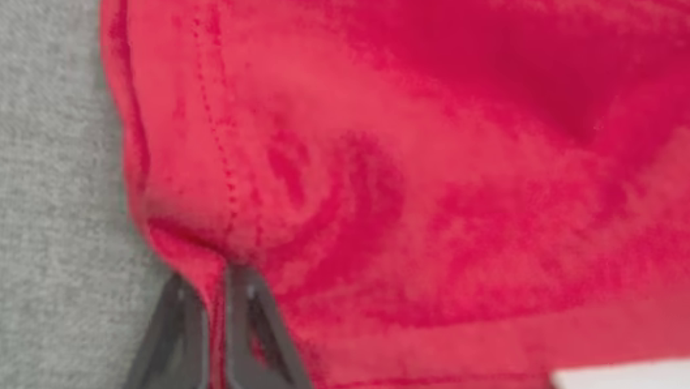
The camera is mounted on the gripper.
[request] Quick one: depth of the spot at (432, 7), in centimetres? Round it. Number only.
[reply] 12
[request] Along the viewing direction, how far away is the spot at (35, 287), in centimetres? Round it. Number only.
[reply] 8
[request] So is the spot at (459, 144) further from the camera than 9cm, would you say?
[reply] yes
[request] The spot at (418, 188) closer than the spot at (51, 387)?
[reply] no
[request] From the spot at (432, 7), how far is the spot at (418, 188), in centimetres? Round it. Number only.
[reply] 4
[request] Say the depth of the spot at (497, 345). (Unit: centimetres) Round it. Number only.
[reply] 10
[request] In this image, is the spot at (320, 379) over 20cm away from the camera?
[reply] no
